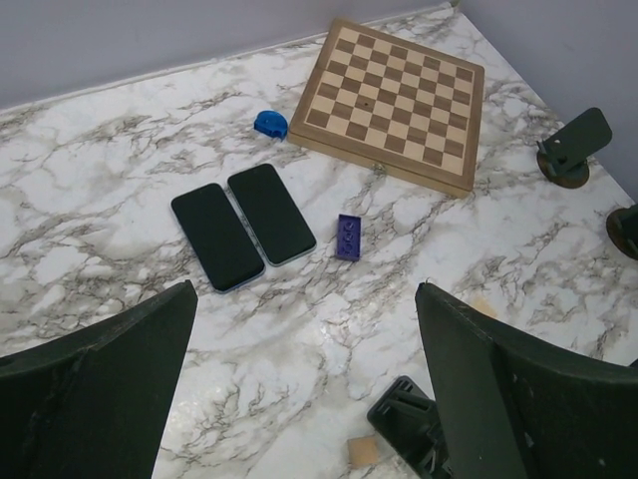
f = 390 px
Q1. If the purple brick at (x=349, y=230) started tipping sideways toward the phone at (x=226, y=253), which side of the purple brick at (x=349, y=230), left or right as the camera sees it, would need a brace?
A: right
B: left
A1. B

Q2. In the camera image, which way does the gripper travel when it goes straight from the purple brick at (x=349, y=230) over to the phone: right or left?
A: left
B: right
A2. A

